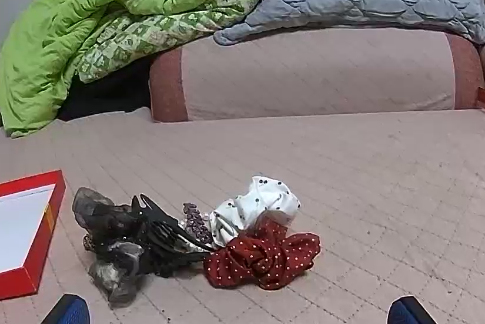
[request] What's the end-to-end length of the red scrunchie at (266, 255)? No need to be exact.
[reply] 3 inches
